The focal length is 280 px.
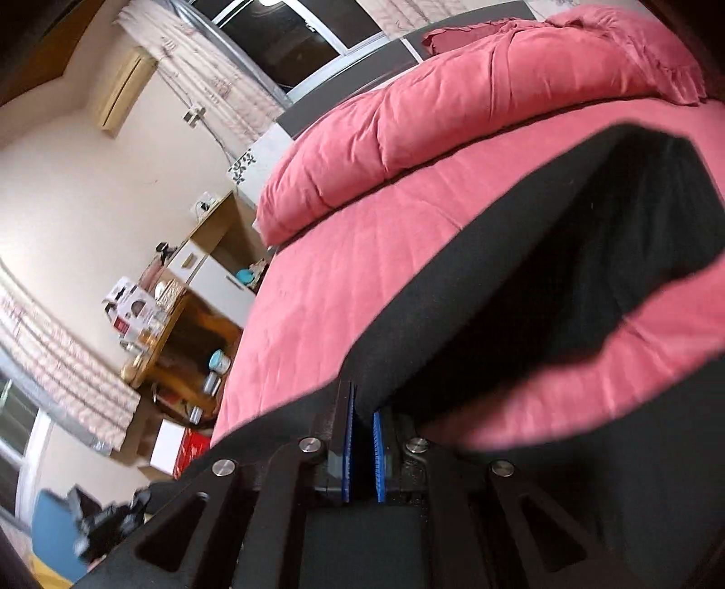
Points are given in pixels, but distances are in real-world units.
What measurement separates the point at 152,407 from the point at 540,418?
1684 mm

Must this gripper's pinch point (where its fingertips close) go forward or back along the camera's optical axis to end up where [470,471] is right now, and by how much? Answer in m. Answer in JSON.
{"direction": "back", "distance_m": 0.063}

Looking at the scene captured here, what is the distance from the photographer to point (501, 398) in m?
0.191

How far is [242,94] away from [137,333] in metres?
1.563

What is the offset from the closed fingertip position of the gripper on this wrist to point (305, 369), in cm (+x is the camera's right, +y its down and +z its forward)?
(-7.4, 3.4, 23.3)

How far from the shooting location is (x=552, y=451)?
13.6 cm

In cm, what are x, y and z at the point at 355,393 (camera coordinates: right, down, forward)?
(-0.2, 3.1, 11.1)

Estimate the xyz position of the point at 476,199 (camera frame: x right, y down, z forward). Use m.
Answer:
(0.166, -0.166, 0.346)

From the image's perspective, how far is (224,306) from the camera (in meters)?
1.505

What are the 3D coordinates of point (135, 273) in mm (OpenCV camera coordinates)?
(-1608, -310, 1501)

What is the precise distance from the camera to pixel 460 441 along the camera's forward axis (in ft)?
0.628

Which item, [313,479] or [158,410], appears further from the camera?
[158,410]

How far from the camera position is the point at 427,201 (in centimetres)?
42.2

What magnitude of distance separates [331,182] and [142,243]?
6.199 feet

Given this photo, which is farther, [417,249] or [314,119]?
[314,119]

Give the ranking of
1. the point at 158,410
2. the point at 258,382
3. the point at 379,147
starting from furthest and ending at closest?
1. the point at 158,410
2. the point at 379,147
3. the point at 258,382

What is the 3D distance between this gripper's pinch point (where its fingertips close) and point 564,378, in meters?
0.158

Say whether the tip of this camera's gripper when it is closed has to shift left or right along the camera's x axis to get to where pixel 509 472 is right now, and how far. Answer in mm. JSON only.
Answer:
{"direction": "right", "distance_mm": 41}

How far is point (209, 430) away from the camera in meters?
1.245

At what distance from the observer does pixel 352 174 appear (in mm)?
553

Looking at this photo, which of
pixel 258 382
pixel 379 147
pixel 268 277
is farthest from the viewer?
pixel 268 277

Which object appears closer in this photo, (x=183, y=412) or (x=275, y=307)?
(x=275, y=307)

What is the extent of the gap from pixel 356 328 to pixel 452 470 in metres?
0.285

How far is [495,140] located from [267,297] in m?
0.605

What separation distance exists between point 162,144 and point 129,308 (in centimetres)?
145.5

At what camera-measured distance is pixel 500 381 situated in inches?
7.75

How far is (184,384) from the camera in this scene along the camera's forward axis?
110.4 centimetres
